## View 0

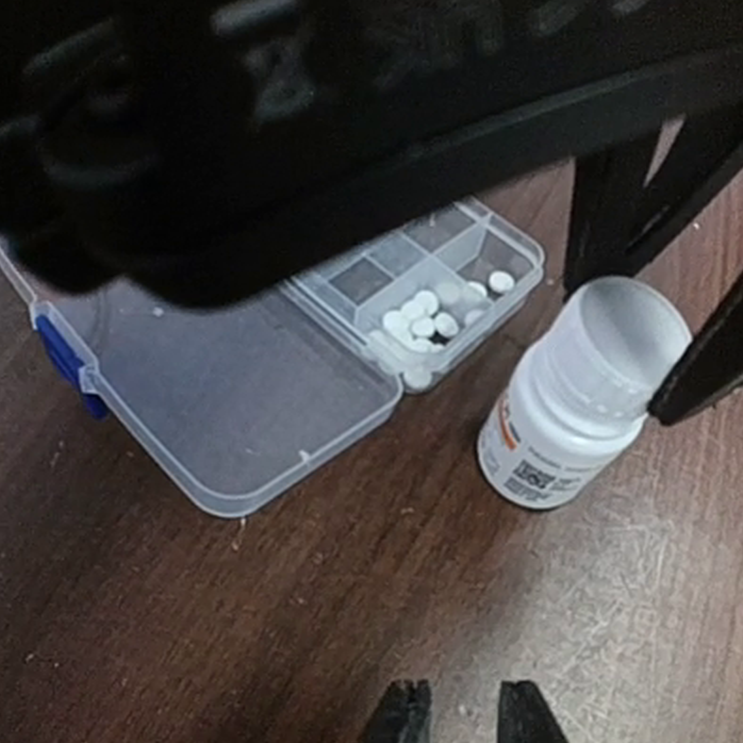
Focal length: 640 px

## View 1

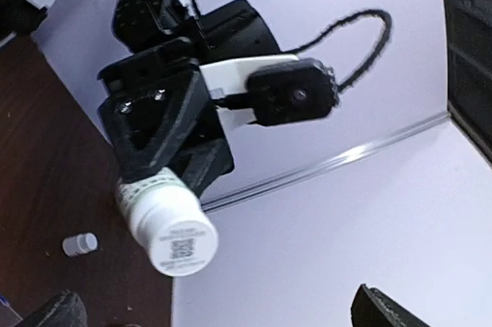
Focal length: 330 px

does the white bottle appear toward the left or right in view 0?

right

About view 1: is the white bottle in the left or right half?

left

